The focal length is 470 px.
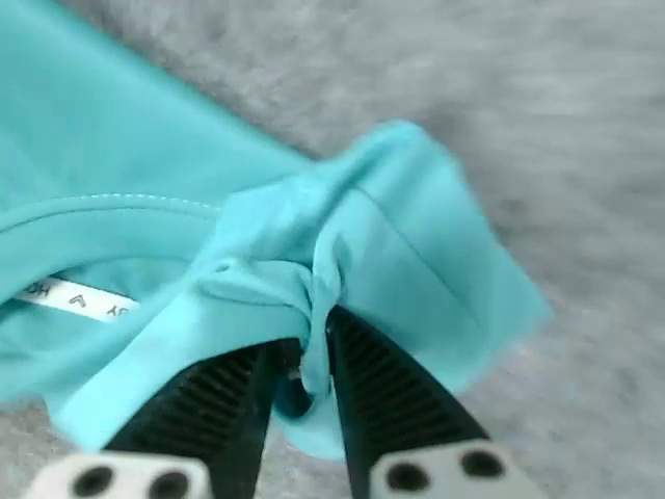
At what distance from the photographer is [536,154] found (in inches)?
5.68

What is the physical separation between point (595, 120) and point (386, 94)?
0.201ft

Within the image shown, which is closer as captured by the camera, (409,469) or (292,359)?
(409,469)

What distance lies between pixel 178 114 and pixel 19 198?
60mm

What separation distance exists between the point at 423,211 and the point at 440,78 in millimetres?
39

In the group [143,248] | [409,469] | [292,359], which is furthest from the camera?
[143,248]

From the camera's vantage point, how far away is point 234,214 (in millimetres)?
143

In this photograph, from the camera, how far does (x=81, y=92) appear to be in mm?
133

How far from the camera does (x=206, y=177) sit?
0.143m

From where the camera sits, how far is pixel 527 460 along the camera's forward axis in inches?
8.15

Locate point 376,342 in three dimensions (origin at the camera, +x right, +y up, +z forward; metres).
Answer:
(0.012, -0.024, 0.112)

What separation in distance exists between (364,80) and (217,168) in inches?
2.01

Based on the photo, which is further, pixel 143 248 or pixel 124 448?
pixel 143 248

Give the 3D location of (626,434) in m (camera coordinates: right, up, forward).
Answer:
(0.123, -0.079, 0.194)

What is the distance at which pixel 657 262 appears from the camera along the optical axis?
15.3 centimetres

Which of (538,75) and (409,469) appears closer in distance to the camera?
(409,469)

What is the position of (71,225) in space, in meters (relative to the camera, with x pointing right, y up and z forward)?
(-0.081, 0.006, 0.150)

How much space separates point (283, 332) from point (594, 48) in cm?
11.4

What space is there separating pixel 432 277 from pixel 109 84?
0.108 m

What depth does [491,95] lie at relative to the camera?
0.454ft

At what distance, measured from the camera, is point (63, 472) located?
2.92 inches

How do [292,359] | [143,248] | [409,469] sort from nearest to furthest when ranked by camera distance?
[409,469] < [292,359] < [143,248]

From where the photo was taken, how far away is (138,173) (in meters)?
0.144
